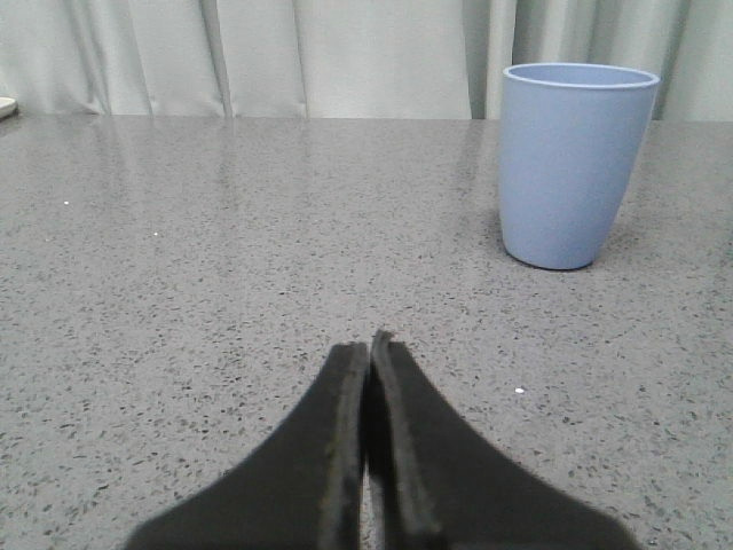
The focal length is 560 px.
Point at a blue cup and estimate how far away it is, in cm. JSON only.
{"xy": [573, 166], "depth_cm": 28.7}
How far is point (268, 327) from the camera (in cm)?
27.1
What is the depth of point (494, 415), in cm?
21.7
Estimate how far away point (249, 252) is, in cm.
34.3
